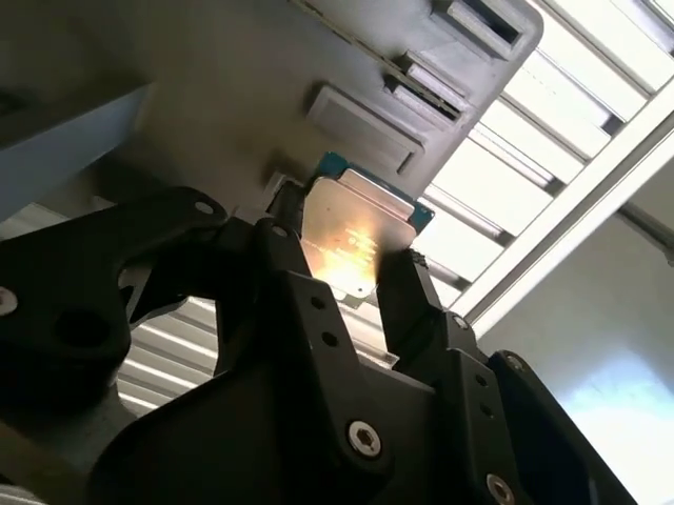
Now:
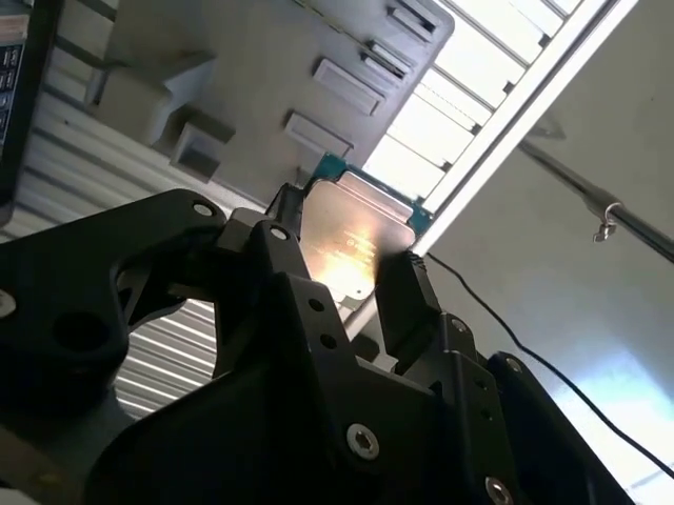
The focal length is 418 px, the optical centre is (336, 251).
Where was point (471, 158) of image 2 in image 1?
[542, 231]
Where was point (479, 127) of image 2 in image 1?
[561, 185]
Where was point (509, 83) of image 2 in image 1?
[613, 118]
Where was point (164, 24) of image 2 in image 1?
[55, 29]
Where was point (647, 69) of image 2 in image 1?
out of view
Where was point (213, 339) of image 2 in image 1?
hidden
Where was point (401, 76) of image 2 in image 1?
[454, 115]
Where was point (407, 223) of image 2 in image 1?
moved
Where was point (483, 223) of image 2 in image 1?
hidden
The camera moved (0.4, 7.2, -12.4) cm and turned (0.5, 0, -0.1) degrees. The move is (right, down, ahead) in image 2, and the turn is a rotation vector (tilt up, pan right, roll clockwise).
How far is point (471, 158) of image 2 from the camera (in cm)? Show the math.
Same point in image 1: (542, 231)
Lens distortion: small
With the camera's turn undone = (542, 231) rotated by (-0.5, 0, 0.1) degrees = (542, 235)
Parallax in y = 235 − 158 = 77 px
Pixels from centre = 235 − 251 = -16 px
Depth = (focal length × move down − pixels from centre × move ahead) / parallax = (418 × 7.2 − (-16) × (-12.4)) / 77 = (3009.6 − 198.4) / 77 = 2811.2 / 77 = 36.5 cm
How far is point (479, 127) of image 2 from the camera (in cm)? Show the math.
Same point in image 1: (561, 185)
Lens distortion: small
With the camera's turn undone = (561, 185) rotated by (-0.5, 0, 0.1) degrees = (561, 189)
Parallax in x = 561 − 479 = 82 px
Pixels from centre = 561 − 336 = 225 px
Depth = (focal length × move right − pixels from centre × move ahead) / parallax = (418 × 0.4 − 225 × (-12.4)) / 82 = (167.2 − (-2790)) / 82 = 2957.2 / 82 = 36.1 cm
